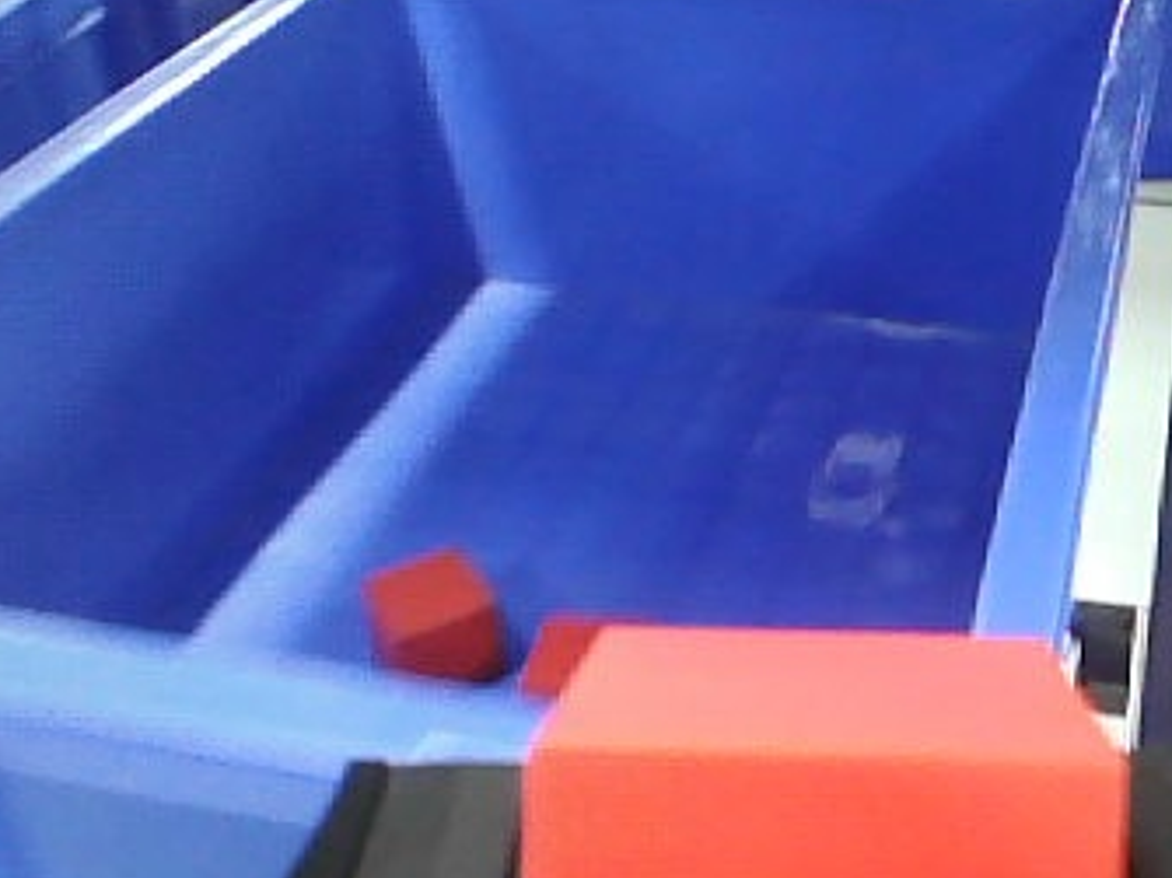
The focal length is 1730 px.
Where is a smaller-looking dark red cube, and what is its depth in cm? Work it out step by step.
Position in the image: (439, 624)
Edges: (375, 640), (500, 606)
Size in pixels = sqrt((500 - 375)^2 + (640 - 606)^2) = 130 px
Actual size: about 4.2 cm
Depth = focal length * actual size / size in pixels = 1730 * 4.2 / 130 = 55.9 cm
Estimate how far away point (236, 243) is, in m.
0.653
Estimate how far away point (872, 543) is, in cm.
65.0
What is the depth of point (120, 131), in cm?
58.2
